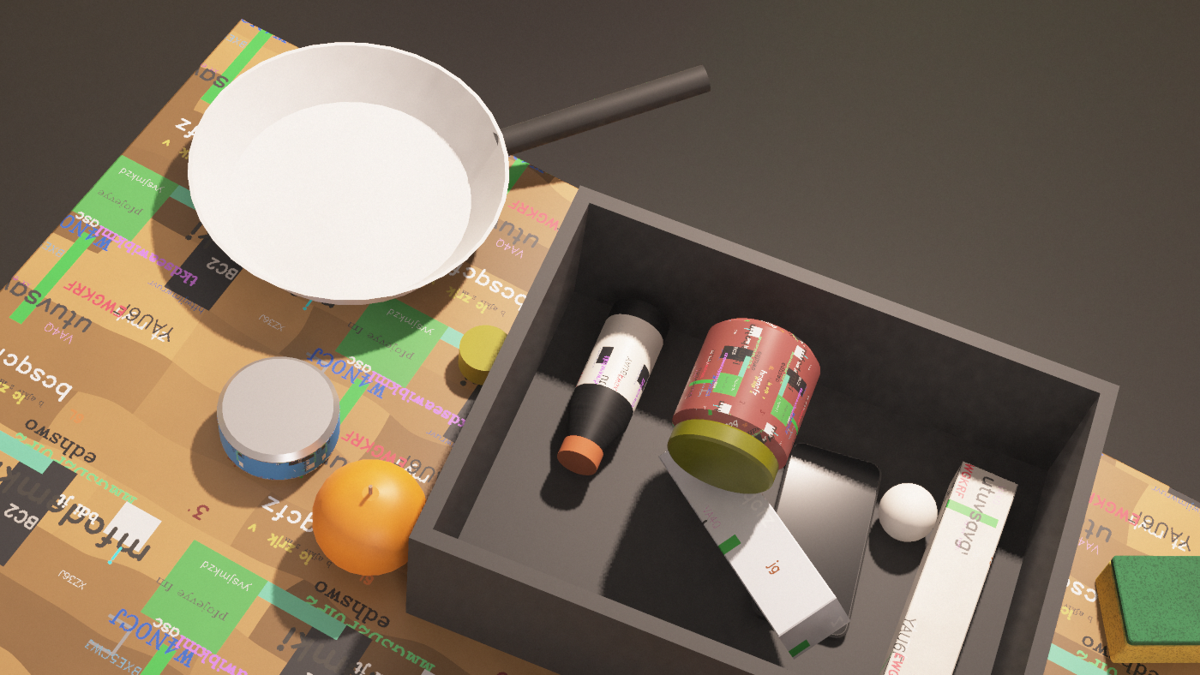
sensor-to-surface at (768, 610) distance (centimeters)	122
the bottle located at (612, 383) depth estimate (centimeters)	133
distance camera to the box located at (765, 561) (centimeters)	124
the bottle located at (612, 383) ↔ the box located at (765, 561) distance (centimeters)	18
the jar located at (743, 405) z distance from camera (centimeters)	123
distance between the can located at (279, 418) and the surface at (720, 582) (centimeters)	33
